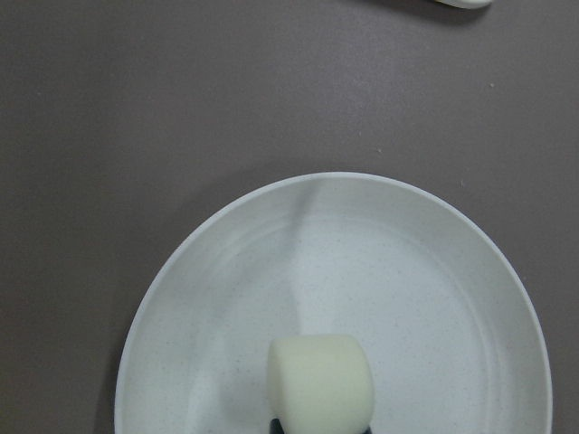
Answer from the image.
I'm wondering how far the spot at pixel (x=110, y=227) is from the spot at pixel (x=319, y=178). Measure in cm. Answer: 10.3 centimetres.
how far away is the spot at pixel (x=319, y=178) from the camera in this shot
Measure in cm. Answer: 19.8 centimetres.
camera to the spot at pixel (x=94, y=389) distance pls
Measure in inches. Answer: 7.4 inches.
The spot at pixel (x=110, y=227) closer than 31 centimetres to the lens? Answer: Yes.
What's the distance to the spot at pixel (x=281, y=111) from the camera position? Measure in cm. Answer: 23.0 centimetres.
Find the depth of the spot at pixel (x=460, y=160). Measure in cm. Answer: 24.6 centimetres.
